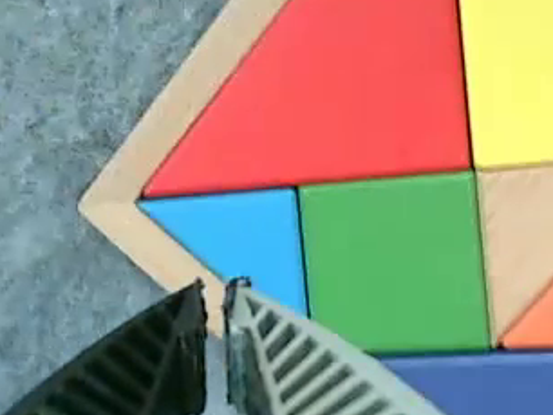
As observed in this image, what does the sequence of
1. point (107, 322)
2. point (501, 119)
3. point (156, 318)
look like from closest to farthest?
point (156, 318) < point (501, 119) < point (107, 322)

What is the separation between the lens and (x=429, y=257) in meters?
0.163

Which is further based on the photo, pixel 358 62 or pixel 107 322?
pixel 107 322

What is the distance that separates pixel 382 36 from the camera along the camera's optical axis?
0.162 m

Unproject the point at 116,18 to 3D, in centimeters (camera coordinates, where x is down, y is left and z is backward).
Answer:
(-4.2, 3.6, -18.1)

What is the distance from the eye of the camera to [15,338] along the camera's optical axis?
0.193 metres

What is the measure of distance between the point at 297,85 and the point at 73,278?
7.0cm

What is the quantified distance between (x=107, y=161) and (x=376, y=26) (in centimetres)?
6.8

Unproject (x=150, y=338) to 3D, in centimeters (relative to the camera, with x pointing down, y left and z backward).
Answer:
(1.8, 1.8, -11.4)

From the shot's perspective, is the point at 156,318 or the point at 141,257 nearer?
the point at 156,318

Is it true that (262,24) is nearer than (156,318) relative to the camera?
No

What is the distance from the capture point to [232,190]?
170 millimetres

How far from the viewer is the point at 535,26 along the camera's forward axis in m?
0.156

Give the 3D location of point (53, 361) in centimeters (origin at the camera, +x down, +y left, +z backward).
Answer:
(3.6, 5.3, -19.2)

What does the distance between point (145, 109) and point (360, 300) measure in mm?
64

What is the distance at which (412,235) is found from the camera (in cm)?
16.3

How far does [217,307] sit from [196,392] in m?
0.053

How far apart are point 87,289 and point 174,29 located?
6.3cm

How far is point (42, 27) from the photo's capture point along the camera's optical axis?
185 millimetres

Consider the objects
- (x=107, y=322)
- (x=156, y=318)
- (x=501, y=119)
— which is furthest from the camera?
(x=107, y=322)

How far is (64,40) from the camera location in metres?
0.184

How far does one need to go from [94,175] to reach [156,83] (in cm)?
2.6

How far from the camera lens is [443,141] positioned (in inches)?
6.34
